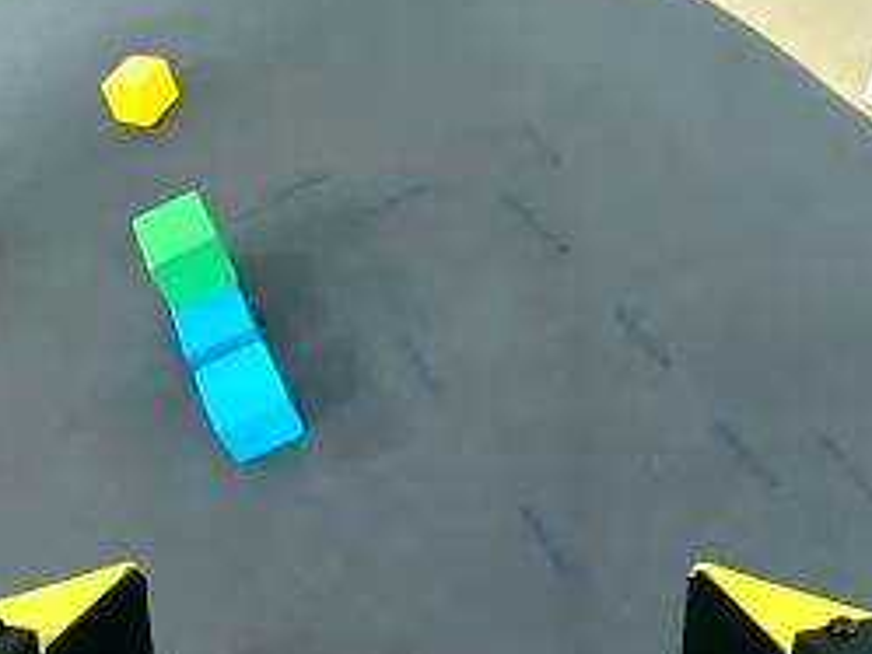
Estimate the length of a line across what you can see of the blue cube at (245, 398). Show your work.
Real span: about 4.0 cm
Opposite edges: (224, 355), (271, 449)
Span in pixels = sqrt((271 - 224)^2 + (449 - 355)^2) = 105 px
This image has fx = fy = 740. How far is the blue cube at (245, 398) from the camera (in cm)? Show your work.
Depth = focal length * real span / span in pixels = 740 * 4.0 / 105 = 28.2 cm
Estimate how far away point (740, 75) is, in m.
0.394
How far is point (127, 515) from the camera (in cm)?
27.1
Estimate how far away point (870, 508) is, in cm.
24.7
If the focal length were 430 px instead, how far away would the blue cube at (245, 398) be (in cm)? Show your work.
Depth = focal length * real span / span in pixels = 430 * 4.0 / 105 = 16.4 cm
